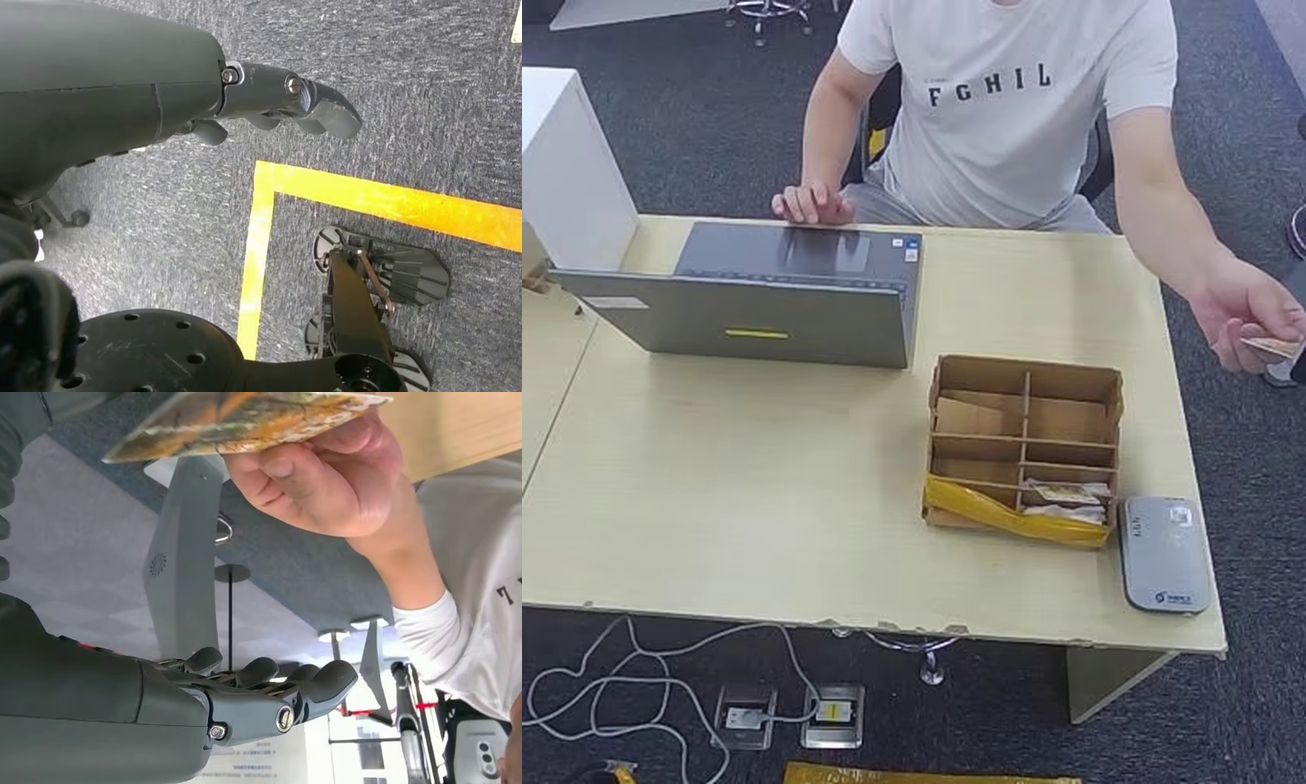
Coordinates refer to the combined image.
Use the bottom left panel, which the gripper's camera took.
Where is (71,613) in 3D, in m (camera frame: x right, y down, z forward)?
(-1.762, 0.230, 3.163)

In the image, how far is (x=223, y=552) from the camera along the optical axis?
2291 mm

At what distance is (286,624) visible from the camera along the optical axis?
3.697m

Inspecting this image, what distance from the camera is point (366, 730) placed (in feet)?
17.102

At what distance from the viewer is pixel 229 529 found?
2.010 meters

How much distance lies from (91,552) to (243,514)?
1.045 meters

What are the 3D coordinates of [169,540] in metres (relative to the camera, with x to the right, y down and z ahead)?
(-0.344, -0.178, 1.300)

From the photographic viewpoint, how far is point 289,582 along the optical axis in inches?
108.69

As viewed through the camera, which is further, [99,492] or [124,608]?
[124,608]

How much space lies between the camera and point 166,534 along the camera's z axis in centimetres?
131.9

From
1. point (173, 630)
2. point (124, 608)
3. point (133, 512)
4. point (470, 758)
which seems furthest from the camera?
point (124, 608)

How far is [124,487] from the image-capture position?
1.677 metres

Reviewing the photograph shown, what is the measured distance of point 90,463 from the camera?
1520mm

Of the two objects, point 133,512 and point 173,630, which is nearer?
point 173,630

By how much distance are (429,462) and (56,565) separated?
96.85 inches

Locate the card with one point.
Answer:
(241, 416)

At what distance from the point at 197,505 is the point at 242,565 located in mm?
1092

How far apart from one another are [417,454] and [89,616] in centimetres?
332.4
